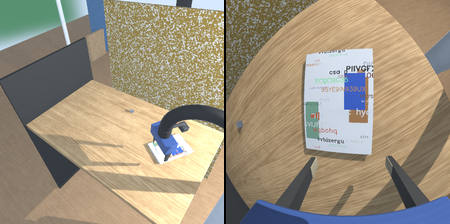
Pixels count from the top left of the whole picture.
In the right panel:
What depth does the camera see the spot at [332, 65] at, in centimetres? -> about 20.5 centimetres
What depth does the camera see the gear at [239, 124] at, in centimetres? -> about 29.9 centimetres
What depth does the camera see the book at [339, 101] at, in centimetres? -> about 20.6 centimetres
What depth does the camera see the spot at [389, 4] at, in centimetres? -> about 86.1 centimetres
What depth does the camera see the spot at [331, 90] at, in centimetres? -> about 20.8 centimetres
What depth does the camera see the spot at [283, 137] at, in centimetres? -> about 26.2 centimetres
